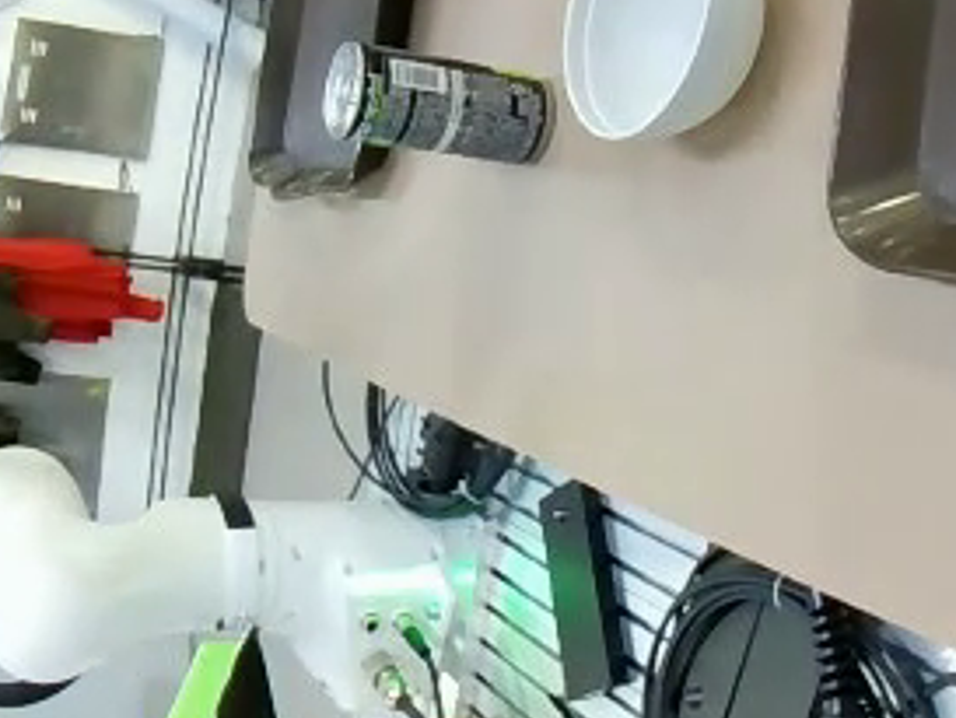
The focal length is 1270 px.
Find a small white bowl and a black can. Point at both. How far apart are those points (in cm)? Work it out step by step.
Small white bowl: pixel (621, 33), depth ≈ 58.2 cm
Black can: pixel (386, 96), depth ≈ 63.3 cm
Difference in the image plane ≈ 11.9 cm
Depth difference = 63.3 − 58.2 = 5.1 cm
Straight-line distance = √(difference in the image plane² + depth difference²) = √(11.9² + 5.1²) = 12.9 cm
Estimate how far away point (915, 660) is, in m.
0.606
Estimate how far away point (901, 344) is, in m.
0.446
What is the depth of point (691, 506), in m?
0.544
